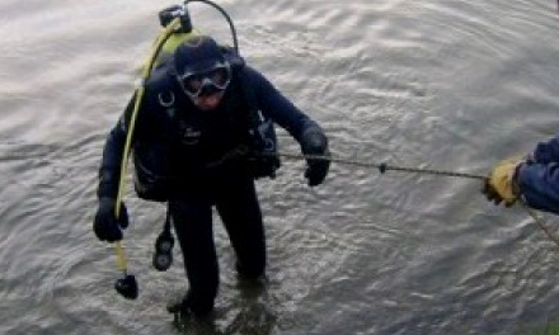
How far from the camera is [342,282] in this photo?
279 inches

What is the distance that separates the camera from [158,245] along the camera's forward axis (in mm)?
6312

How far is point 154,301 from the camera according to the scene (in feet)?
23.0

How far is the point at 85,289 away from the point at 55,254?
1.62 ft

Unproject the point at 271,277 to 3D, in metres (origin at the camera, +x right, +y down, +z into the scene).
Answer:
(-0.06, 0.77, 7.11)

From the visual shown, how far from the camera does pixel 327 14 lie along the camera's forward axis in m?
10.7

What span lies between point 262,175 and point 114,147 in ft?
2.94

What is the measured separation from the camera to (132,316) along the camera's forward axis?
6.88 metres

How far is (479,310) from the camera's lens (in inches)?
266

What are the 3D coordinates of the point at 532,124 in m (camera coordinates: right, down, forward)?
(2.20, -0.37, 8.78)

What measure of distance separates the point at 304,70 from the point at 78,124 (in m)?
2.19

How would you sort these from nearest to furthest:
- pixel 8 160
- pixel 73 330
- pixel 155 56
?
pixel 155 56, pixel 73 330, pixel 8 160

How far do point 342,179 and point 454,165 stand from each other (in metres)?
0.94

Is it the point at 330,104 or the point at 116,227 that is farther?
the point at 330,104

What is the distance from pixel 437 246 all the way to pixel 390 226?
424mm

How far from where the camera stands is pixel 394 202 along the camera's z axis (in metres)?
7.92

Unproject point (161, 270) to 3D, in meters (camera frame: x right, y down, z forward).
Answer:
(-0.78, 0.69, 6.72)

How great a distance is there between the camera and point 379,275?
7.13m

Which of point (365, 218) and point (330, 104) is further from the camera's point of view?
point (330, 104)

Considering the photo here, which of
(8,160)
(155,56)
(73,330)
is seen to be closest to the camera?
(155,56)

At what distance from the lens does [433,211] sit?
25.6ft

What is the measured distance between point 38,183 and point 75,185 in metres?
0.31

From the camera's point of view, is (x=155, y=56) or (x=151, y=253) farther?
(x=151, y=253)
